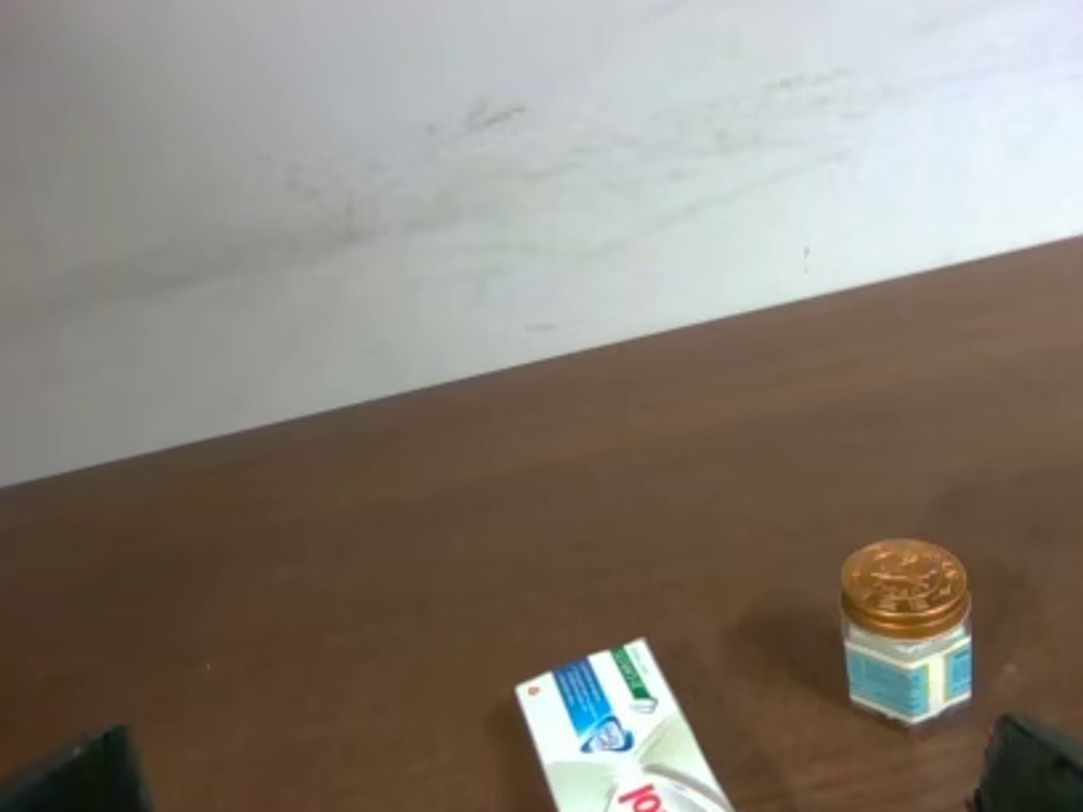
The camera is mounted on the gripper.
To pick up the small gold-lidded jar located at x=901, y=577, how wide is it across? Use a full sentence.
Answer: From the image, the width of the small gold-lidded jar located at x=901, y=577 is estimated at 39 millimeters.
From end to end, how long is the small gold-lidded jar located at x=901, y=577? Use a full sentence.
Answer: Tip to tip, the small gold-lidded jar located at x=901, y=577 measures about 61 millimeters.
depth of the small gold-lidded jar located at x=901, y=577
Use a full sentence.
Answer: From the viewpoint of this photo, the small gold-lidded jar located at x=901, y=577 is 278 millimeters away.
